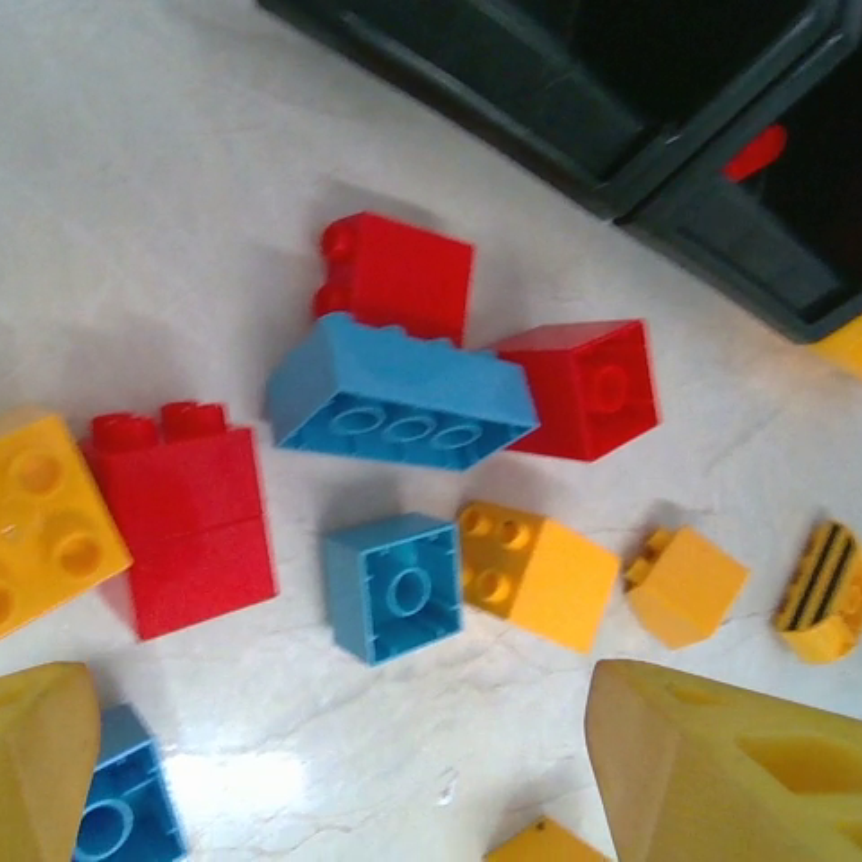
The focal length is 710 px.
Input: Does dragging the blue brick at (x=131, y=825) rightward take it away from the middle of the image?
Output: no
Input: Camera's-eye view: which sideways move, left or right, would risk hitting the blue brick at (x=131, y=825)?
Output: left
